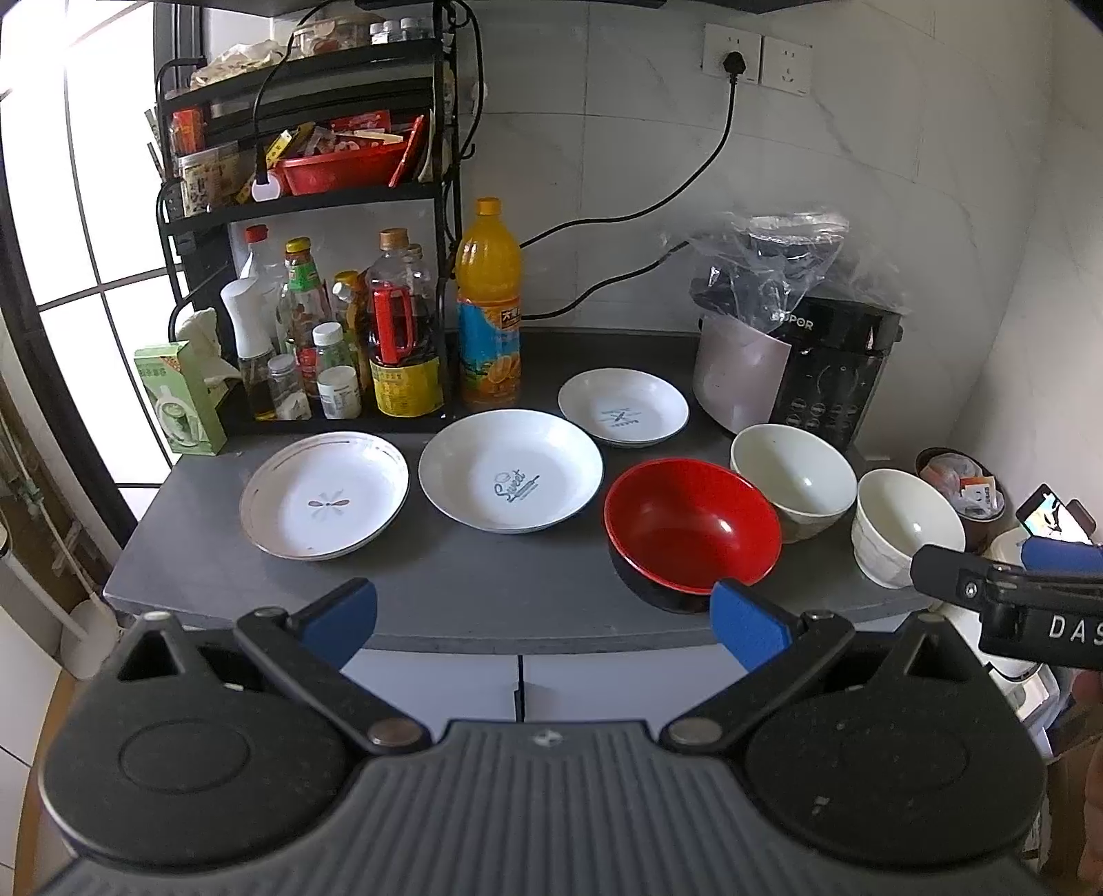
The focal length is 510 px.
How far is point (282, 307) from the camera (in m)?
0.61
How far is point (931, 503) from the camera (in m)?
0.50
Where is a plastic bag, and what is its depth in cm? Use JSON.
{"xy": [760, 262], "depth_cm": 51.1}
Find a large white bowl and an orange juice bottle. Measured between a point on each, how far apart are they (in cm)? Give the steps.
Large white bowl: pixel (810, 483), depth: about 56.4 cm
Orange juice bottle: pixel (488, 262), depth: about 56.0 cm
Difference across the image: about 46.4 cm
Depth difference = 56.4 - 56.0 = 0.4 cm
Total distance = sqrt(difference across the image^2 + depth difference^2) = sqrt(46.4^2 + 0.4^2) = 46.4 cm
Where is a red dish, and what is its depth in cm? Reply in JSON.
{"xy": [691, 524], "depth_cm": 52.0}
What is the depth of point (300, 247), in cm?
55.6
